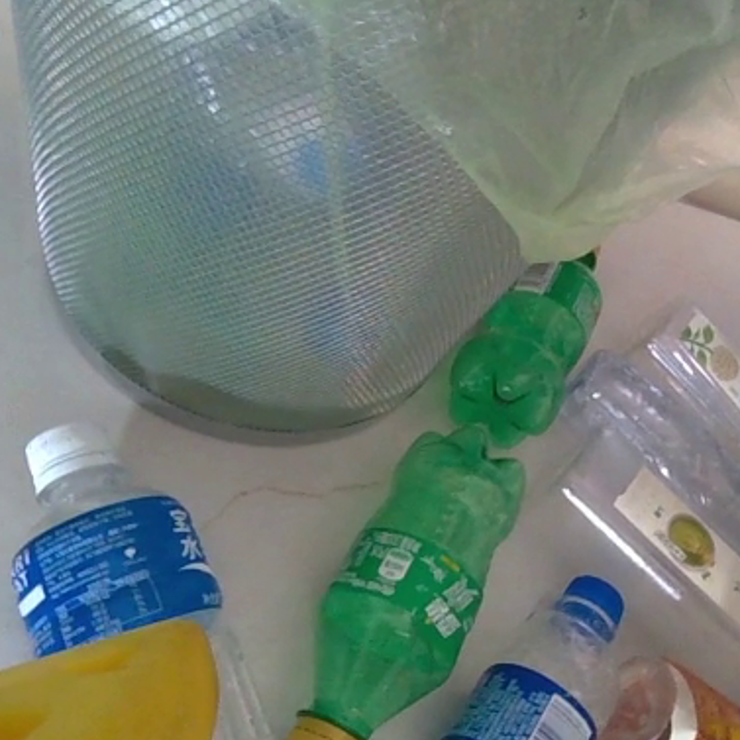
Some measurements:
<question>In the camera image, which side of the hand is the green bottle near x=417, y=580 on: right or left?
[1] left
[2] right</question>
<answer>[1] left</answer>
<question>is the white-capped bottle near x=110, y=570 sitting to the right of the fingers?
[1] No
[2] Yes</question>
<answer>[1] No</answer>
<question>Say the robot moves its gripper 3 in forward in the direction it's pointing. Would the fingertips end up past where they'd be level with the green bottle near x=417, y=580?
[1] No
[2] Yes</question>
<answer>[1] No</answer>
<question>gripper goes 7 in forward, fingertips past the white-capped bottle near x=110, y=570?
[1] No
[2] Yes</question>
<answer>[2] Yes</answer>
